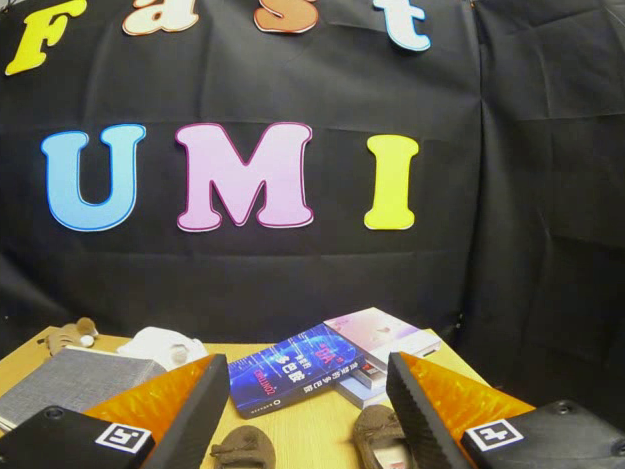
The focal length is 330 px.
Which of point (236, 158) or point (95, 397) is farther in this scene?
point (236, 158)

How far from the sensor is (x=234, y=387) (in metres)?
0.557

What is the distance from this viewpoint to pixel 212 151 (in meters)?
0.793

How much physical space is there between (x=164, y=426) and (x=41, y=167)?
1.012 meters

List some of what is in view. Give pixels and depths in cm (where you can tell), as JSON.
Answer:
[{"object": "blue book", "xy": [291, 371], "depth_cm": 57.6}, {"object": "pale book", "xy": [380, 336], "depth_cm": 66.5}, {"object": "small brown toy", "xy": [70, 336], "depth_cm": 64.9}, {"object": "grey fabric storage box", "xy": [70, 385]}]

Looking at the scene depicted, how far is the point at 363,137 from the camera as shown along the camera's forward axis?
0.874 meters

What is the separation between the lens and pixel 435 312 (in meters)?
1.011

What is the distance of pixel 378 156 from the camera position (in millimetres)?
892

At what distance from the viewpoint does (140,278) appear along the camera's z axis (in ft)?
2.651

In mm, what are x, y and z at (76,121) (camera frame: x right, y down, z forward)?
(-668, -359, 696)

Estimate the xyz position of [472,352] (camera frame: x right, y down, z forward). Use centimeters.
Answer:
(56.0, 48.1, 98.8)

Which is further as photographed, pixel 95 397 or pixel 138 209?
pixel 138 209

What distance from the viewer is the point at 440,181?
3.105 ft

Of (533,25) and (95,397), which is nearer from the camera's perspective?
(95,397)

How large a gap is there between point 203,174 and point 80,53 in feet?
2.081

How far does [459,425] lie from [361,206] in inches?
33.31

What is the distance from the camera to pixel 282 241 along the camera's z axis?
0.870 metres

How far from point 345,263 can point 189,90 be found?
698 mm
